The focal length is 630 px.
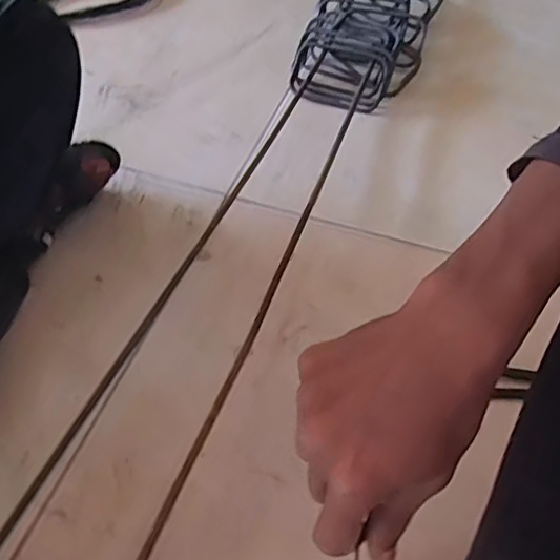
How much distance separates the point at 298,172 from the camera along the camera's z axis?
0.846 metres

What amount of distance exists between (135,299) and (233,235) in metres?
0.145

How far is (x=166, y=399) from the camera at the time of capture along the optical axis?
673mm

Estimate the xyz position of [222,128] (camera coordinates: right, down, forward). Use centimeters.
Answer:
(-8.1, -21.3, 88.4)

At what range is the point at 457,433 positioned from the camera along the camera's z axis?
28.8cm

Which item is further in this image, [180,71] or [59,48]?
[180,71]

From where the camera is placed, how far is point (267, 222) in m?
0.804

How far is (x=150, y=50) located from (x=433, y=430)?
0.847 m

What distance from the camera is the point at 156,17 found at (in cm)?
98.9

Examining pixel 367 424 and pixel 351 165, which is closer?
pixel 367 424

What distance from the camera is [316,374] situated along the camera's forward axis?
300 mm

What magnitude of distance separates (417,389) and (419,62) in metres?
0.734

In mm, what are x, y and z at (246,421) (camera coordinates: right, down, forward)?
(-35, 145, 658)

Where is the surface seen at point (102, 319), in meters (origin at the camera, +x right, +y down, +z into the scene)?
(-0.207, 0.046, 0.738)

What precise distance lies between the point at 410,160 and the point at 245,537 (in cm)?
47.8

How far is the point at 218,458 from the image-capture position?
0.640 metres

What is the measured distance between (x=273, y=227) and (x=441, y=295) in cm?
51.7

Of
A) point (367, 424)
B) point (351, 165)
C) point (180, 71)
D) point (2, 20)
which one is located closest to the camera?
point (367, 424)

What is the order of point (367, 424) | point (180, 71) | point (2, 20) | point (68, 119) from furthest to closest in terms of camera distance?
point (180, 71) → point (68, 119) → point (2, 20) → point (367, 424)

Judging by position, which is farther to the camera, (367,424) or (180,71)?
(180,71)

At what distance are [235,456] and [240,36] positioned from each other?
0.650 metres

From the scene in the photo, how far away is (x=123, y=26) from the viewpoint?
0.987m

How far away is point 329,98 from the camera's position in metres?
0.914
